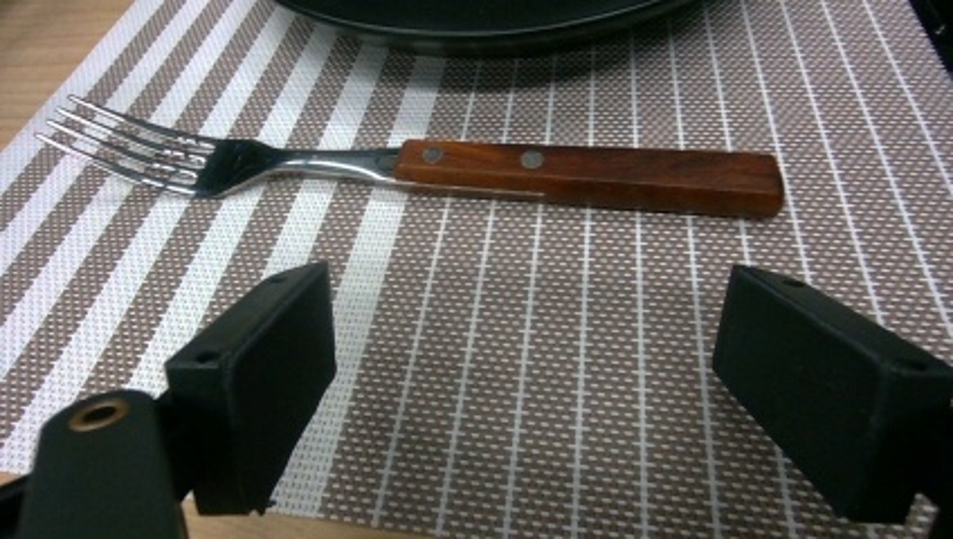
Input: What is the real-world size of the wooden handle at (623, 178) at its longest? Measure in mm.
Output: about 98mm
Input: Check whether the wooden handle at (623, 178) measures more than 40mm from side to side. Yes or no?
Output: no
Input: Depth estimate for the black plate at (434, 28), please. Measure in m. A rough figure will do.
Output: about 0.14m
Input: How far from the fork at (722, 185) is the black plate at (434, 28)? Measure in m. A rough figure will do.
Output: about 0.09m
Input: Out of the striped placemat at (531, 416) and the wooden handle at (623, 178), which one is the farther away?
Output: the wooden handle
